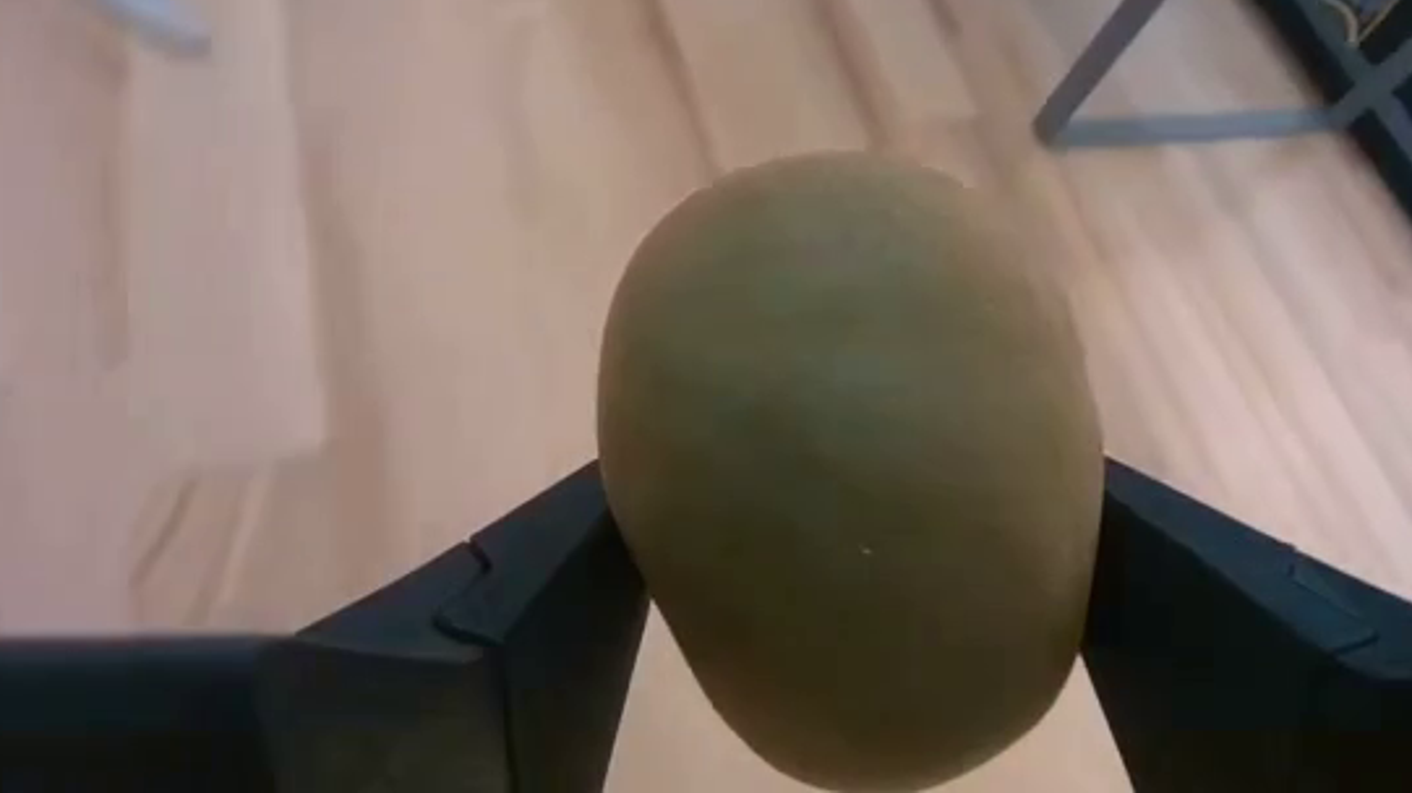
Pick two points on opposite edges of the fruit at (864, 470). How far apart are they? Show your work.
True span ≈ 4.3 cm
Edge pixels: (620, 525), (1094, 420)
Span in the image = √((1094 − 620)² + (525 − 420)²) = 485 px
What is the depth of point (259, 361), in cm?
23.7
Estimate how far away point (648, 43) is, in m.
0.340
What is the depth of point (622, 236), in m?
0.294
